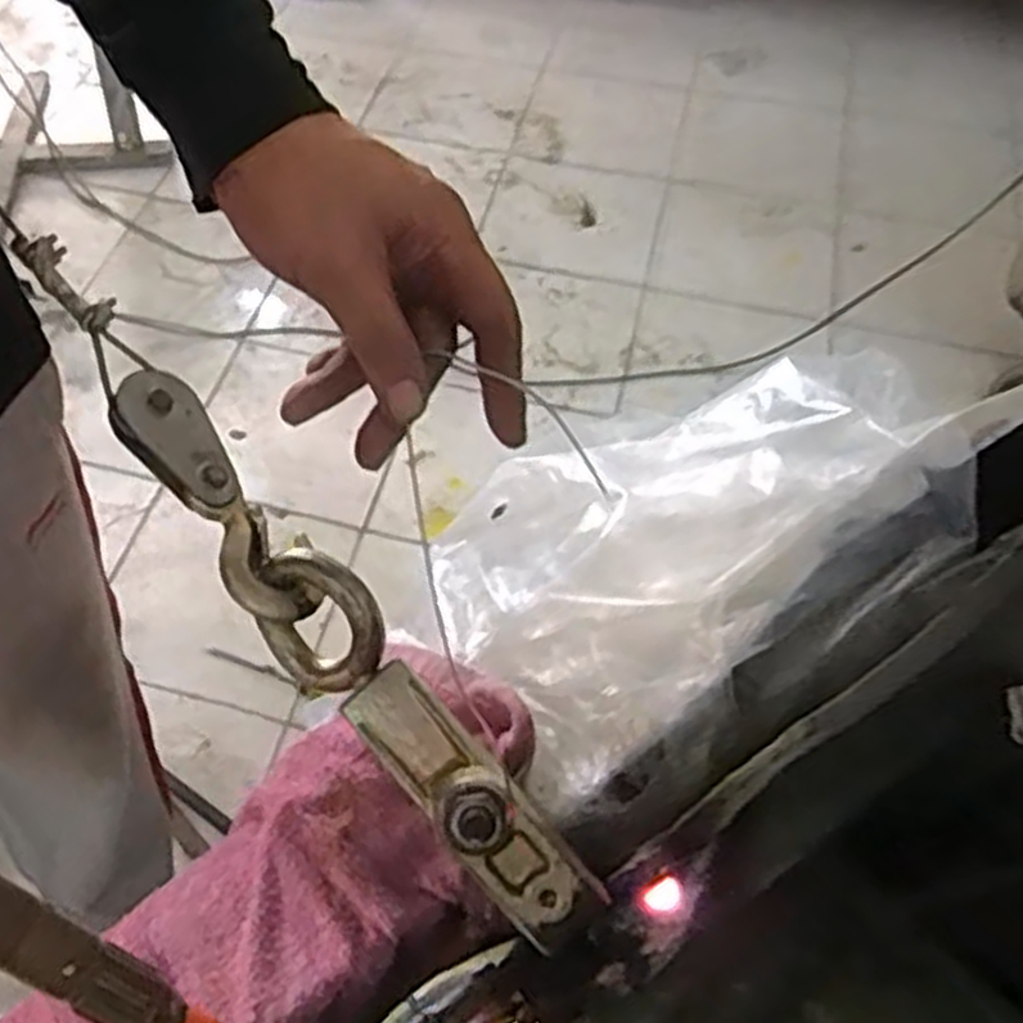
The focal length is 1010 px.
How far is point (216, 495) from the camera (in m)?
0.456
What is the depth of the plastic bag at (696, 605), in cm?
53.7
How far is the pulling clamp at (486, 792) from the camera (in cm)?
42.6
